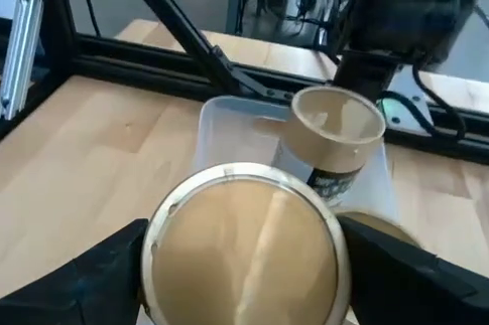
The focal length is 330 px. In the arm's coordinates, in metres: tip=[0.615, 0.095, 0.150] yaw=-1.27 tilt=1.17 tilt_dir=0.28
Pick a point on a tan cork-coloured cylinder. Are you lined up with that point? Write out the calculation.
Tan cork-coloured cylinder: at (242, 264)
Where the gripper would land, going straight down: (238, 237)
Gap right in the picture ≈ -0.002 m
Gap up in the picture ≈ -0.016 m
Picture right, in the arm's axes = (cos(yaw), sin(yaw)) = (cos(-1.27), sin(-1.27)) = (0.296, -0.955)
Picture up, in the arm's axes = (-sin(yaw), cos(yaw)) = (0.955, 0.296)
Move = gap right × picture right + gap up × picture up = -0.002 × (0.296, -0.955) + (-0.016) × (0.955, 0.296) = (-0.016, -0.003) m
Target = tip + move = (0.615, 0.095) + (-0.016, -0.003) = (0.599, 0.092) m
Distance to move = √((-0.016)² + (-0.003)²) = 0.016 m
Lined up (within 0.02 m)? 0.016 < 0.02, so yes
